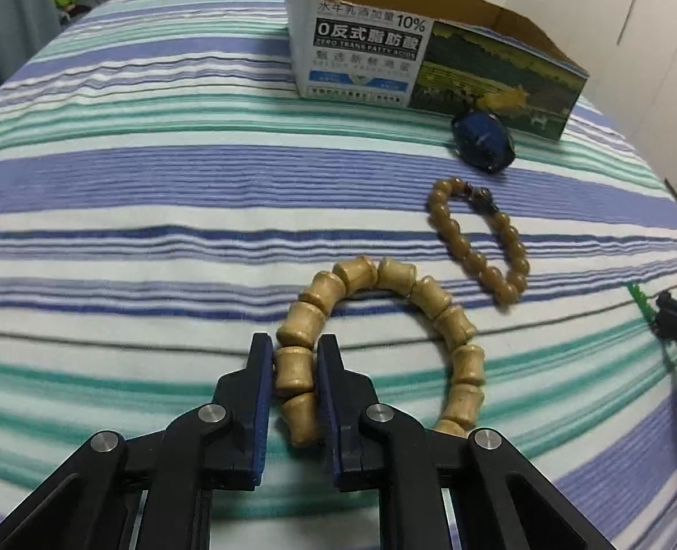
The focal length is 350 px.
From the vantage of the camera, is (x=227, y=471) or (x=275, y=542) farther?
(x=275, y=542)

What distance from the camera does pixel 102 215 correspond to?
5.62 inches

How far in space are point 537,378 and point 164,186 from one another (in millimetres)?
206

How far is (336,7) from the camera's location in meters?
0.18

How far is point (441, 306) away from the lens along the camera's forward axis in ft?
0.47

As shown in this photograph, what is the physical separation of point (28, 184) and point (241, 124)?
0.14 meters

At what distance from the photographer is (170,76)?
0.23 m

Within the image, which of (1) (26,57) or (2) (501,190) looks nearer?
(2) (501,190)

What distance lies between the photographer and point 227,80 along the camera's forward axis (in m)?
0.23

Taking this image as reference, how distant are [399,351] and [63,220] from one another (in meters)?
0.17

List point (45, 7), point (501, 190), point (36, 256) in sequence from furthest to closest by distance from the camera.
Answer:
point (45, 7) > point (501, 190) > point (36, 256)

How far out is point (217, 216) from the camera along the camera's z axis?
157mm

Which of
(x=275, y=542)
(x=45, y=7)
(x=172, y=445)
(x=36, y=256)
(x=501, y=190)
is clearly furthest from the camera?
(x=45, y=7)

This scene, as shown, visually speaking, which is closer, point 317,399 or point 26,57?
point 317,399

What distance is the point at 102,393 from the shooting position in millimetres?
101

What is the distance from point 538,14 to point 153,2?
2628 millimetres

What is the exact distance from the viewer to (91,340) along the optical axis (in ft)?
0.36

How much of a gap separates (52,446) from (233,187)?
0.476 ft

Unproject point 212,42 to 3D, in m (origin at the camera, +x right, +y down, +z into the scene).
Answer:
(-0.119, -0.233, 0.281)

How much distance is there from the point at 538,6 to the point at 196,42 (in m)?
2.73

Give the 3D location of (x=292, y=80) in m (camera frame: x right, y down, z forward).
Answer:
(-0.033, -0.154, 0.250)

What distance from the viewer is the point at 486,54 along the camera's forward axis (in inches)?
8.43

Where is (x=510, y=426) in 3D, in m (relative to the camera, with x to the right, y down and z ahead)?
(0.074, 0.063, 0.127)
